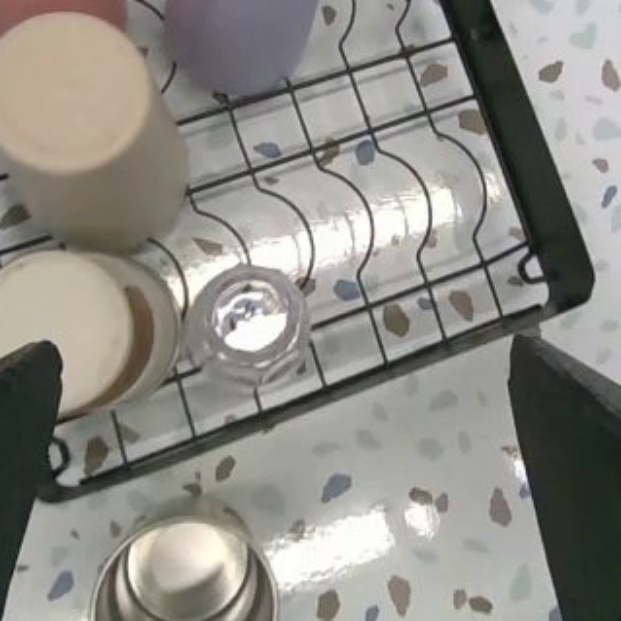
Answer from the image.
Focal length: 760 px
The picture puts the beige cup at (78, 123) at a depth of 268 mm.
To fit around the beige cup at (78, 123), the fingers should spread 58 mm.
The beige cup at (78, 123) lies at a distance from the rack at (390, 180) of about 215 mm.
